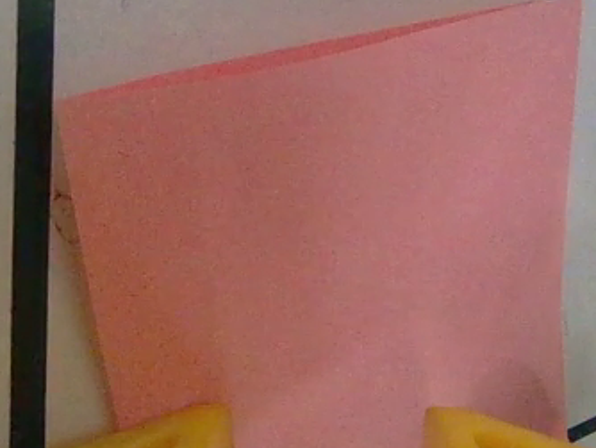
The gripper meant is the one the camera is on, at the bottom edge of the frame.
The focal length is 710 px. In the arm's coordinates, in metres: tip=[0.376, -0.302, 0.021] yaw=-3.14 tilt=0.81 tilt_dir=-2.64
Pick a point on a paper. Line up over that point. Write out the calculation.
Paper: at (323, 224)
Where the gripper would land: (279, 417)
Error right in the picture ≈ 0.007 m
Error up in the picture ≈ 0.027 m
Picture right, in the arm's axes = (cos(yaw), sin(yaw)) = (cos(-3.14), sin(-3.14)) = (-1.000, -0.002)
Picture up, in the arm's axes = (-sin(yaw), cos(yaw)) = (0.002, -1.000)
Move = error right * picture right + error up * picture up = 0.007 * (-1.000, -0.002) + 0.027 * (0.002, -1.000) = (-0.007, -0.027) m
Goal = tip + move = (0.376, -0.302) + (-0.007, -0.027) = (0.369, -0.329) m
Distance to move = sqrt((-0.007)^2 + (-0.027)^2) = 0.028 m
Lined up to begin with (within 0.02 m)? 0.028 >= 0.02, so no
